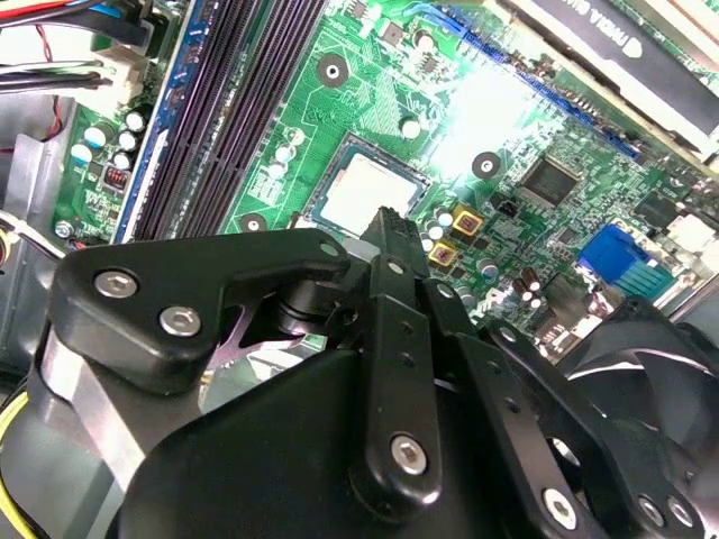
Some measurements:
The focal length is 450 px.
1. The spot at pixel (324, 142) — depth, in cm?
Roughly 18.3 centimeters from the viewpoint.
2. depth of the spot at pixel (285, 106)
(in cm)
Depth: 17.6 centimeters.
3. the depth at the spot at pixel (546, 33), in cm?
Roughly 10.3 centimeters.
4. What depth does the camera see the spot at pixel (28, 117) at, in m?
Estimated at 0.184 meters.
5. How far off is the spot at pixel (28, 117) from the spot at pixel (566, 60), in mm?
204 millimeters
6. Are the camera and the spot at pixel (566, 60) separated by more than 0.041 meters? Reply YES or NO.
YES
